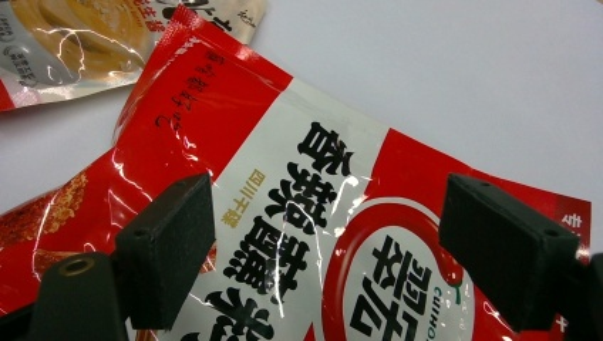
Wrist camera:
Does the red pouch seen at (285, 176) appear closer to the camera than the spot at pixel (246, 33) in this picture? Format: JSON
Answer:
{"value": true}
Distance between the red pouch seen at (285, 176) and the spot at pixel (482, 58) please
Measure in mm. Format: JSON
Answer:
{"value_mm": 177}
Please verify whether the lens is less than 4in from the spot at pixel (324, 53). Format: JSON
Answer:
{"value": false}
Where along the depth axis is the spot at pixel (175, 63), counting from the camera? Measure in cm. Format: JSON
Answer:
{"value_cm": 13.5}
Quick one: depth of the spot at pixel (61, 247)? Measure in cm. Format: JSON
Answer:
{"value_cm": 9.2}
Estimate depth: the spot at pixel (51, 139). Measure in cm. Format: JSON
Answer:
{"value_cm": 13.1}
